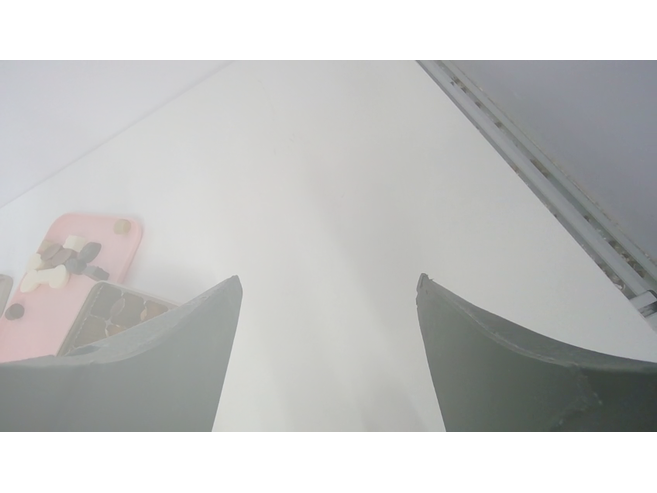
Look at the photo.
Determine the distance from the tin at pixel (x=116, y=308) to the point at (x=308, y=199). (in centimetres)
The estimated distance from the point at (x=308, y=199) to the tin at pixel (x=116, y=308) is 29 cm.
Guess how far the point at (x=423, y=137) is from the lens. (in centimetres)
From where the picture was taken, the point at (x=423, y=137) is about 43 cm away.
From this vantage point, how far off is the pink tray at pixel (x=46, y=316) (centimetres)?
From where the picture was taken, the pink tray at pixel (x=46, y=316) is about 52 cm away.
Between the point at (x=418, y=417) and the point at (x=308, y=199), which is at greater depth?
Of the point at (x=418, y=417) and the point at (x=308, y=199), the camera is farther from the point at (x=308, y=199).
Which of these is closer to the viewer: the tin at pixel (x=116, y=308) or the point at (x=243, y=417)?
From the camera's viewpoint, the closer of the tin at pixel (x=116, y=308) and the point at (x=243, y=417) is the point at (x=243, y=417).
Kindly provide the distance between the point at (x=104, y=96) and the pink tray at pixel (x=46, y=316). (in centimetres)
The actual distance between the point at (x=104, y=96) and the pink tray at pixel (x=46, y=316) is close to 39 cm.
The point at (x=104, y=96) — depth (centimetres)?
The depth at the point at (x=104, y=96) is 59 cm.
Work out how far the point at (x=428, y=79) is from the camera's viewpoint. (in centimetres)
Judging by eye, the point at (x=428, y=79) is 46 cm from the camera.
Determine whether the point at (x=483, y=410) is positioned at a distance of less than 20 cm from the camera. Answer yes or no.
Yes
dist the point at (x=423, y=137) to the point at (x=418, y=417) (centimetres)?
Going straight from the point at (x=423, y=137) to the point at (x=418, y=417) covers 33 cm.
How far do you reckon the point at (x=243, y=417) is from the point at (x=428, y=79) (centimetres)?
The vector from the point at (x=243, y=417) to the point at (x=428, y=79) has a length of 49 cm.
